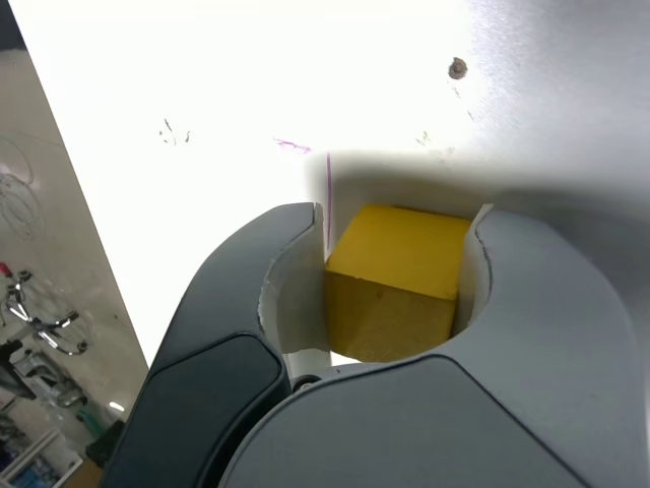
Input: Given the surface at (495, 87) and the surface at (113, 65), return the one closer to the camera.
Output: The surface at (495, 87)
Input: What's the distance to the yellow cube at (395, 279) from the camera position? Write numbers in words.
Output: One hundred eleven millimetres
Input: Which is nearer in depth, the surface at (546, 97) or the surface at (324, 67)?
Output: The surface at (546, 97)
Input: Please report the distance between the lens and the surface at (449, 26). Write numbers in words.
Output: One hundred eleven millimetres
